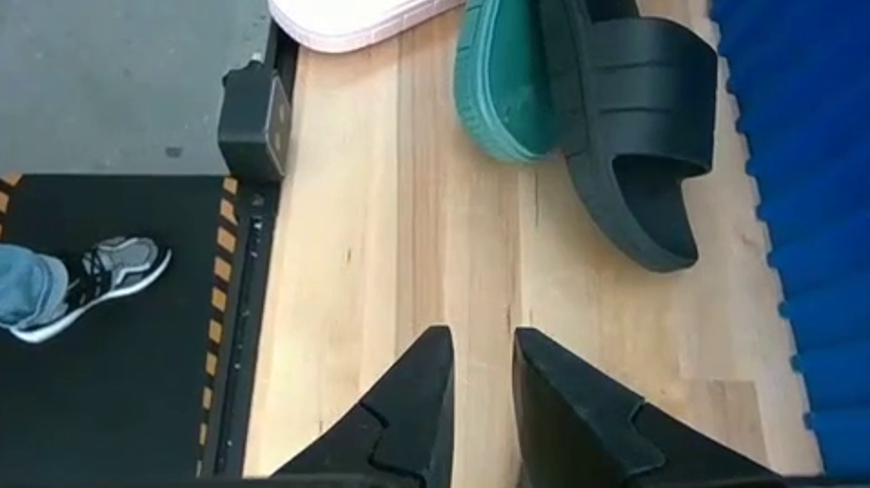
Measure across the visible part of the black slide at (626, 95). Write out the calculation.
True size ≈ 8.0 cm
Endpoints: (559, 107), (715, 81)
Size in pixels = √((715 − 559)² + (107 − 81)²) = 158 px
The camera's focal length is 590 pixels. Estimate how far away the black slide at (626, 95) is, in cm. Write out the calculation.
Depth = focal length × true size / size in pixels = 590 × 8.0 / 158 = 29.9 cm
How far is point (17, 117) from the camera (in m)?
1.217
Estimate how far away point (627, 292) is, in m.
0.343
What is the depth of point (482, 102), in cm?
31.2
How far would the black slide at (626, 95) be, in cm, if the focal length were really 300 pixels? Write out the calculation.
Depth = focal length × true size / size in pixels = 300 × 8.0 / 158 = 15.2 cm
